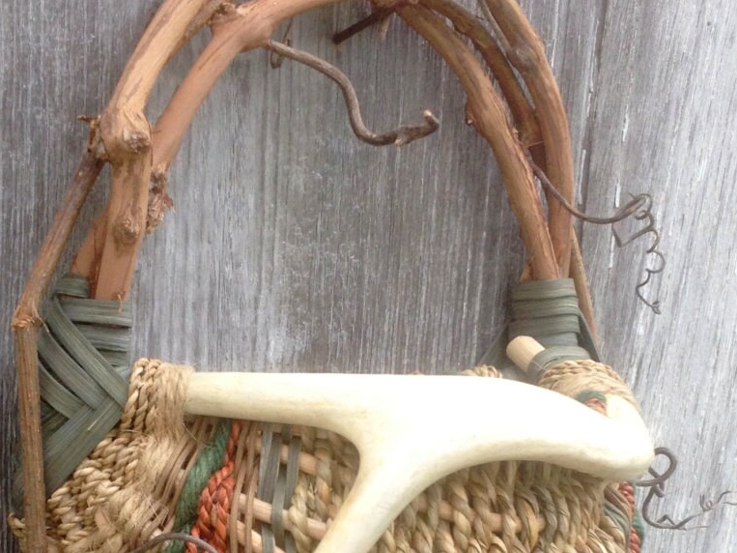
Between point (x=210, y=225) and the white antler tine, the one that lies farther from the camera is point (x=210, y=225).
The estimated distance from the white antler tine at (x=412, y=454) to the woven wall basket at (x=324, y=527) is 4 cm.
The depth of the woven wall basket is 51 cm.
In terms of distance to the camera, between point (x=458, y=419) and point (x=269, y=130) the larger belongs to point (x=269, y=130).
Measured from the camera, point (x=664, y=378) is 75 cm away.
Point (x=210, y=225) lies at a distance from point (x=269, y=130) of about 5 cm.
